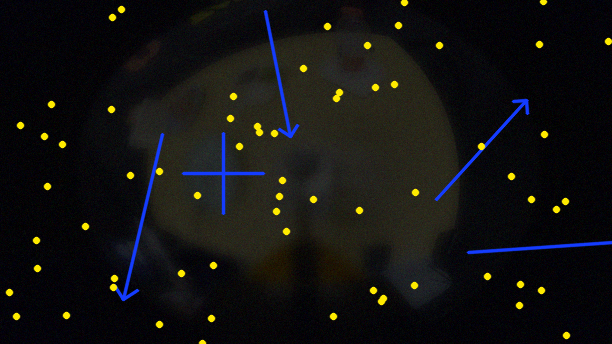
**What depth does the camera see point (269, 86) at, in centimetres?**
30.3

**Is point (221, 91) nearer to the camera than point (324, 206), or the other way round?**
point (324, 206)

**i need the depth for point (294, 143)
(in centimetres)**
30.0

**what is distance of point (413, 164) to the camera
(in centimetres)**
25.5

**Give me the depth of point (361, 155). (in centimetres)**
27.5

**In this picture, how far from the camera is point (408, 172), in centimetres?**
25.7

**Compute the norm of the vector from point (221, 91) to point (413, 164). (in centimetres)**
55.9

